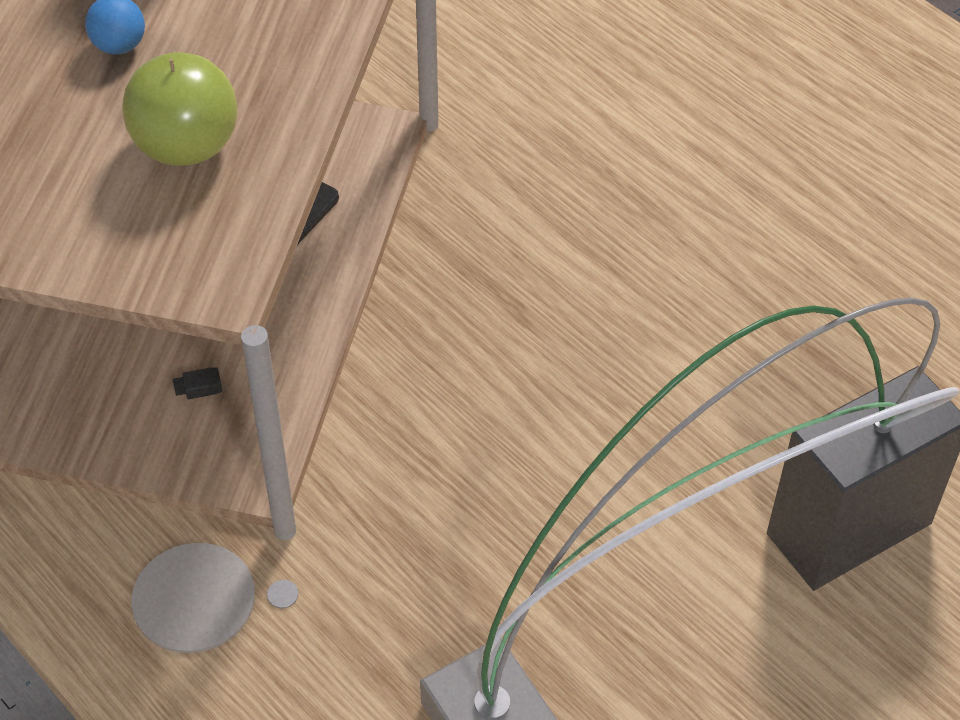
**Question:** Report the point-to-point distance between the point at (506, 690) and the coin at (282, 594). Answer in metres. Leave out the unit.
**Answer:** 0.19

**Question:** how about the coaster at (193, 597), is it farther than 3 meters from the camera
(yes/no)
**Answer:** No

**Question:** Please report the distance between the lens and the ball at (115, 25). Answer in metres. Leave out the unit.
**Answer:** 1.29

**Question:** Give the 3D distance separating the coaster at (193, 597) and the plug at (198, 383). Answer in metres. Leave out the unit.
**Answer:** 0.18

**Question:** Distance from the ball at (115, 25) to the point at (171, 621)? Answer in metres. Leave out the unit.
**Answer:** 0.43

**Question:** How far apart are the point at (254, 250) and the point at (307, 226) in real space, point to point? Answer in metres. Leave out the unit.
**Answer:** 0.31

